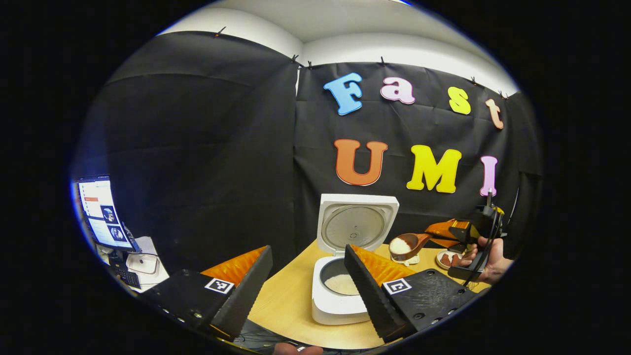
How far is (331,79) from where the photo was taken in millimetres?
850

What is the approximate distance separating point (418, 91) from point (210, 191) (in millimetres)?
1282

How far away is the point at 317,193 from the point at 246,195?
1.367ft

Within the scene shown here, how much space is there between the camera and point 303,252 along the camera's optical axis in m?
0.626

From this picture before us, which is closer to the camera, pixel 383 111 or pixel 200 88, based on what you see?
pixel 200 88

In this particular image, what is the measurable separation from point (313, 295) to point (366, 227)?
0.871 ft

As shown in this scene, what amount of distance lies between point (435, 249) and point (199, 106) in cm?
137.7

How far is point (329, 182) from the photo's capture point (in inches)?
36.33

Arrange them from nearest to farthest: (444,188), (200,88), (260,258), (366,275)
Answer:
(366,275), (260,258), (200,88), (444,188)

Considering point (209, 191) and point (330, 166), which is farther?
point (330, 166)

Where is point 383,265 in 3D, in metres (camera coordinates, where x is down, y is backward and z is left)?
(0.079, -0.098, -0.056)

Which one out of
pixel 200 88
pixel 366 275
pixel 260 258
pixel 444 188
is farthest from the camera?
pixel 444 188

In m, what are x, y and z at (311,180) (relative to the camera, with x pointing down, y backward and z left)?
(0.012, -0.951, 0.014)

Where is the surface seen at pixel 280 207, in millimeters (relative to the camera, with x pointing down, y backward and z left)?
(202, -924, 199)

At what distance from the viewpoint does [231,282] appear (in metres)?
0.072

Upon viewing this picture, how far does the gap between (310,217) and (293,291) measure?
0.609m

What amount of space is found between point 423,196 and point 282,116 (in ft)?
3.194

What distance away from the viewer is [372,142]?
2.681ft

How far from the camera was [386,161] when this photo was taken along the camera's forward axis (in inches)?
31.53

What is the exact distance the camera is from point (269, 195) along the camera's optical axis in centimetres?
85.7

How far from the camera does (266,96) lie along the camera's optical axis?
2.458 feet

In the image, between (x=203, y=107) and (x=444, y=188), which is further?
(x=444, y=188)

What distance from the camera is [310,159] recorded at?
94.1 cm
